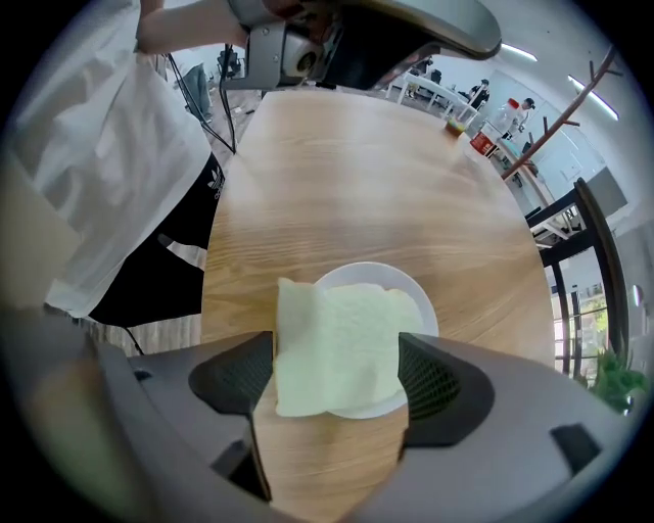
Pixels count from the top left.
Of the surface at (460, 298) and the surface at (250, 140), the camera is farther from the surface at (250, 140).
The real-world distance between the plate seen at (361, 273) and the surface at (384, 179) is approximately 0.174 metres.
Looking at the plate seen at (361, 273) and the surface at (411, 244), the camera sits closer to the plate seen at (361, 273).
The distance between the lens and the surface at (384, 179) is 0.236 metres.
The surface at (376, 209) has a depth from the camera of 0.212 metres.
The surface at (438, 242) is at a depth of 0.208 metres.
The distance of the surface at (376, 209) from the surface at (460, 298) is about 0.179 metres.
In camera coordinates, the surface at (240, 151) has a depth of 0.226 metres.
